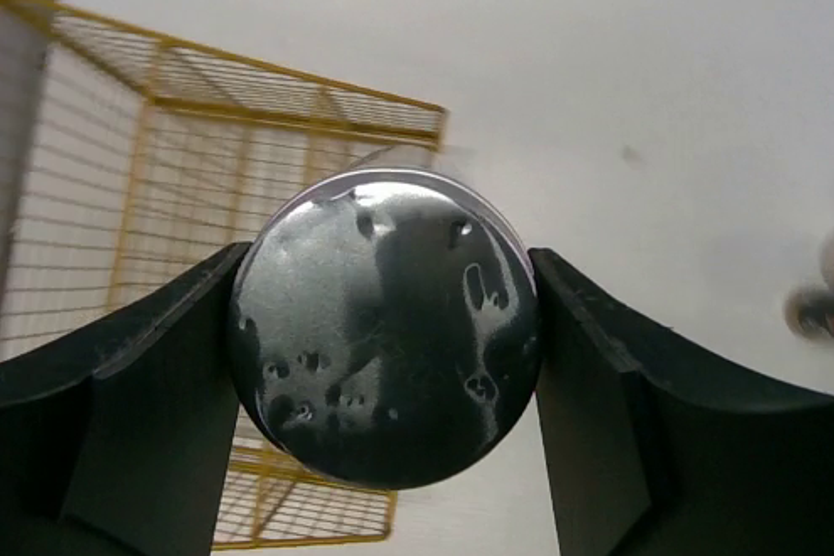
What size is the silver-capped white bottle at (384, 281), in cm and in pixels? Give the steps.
Actual size ~ 5.6 cm
Endpoints: (384, 169), (384, 487)
Size in pixels = 487 - 169 = 318 px
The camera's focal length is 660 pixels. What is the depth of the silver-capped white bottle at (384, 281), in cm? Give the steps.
Distance = focal length * actual size / size in pixels = 660 * 5.6 / 318 = 11.6 cm
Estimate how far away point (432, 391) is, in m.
0.114
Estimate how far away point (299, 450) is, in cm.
11.5
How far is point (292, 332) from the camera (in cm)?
11.4
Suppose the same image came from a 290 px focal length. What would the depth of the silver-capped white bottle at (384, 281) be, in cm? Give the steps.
Distance = focal length * actual size / size in pixels = 290 * 5.6 / 318 = 5.1 cm
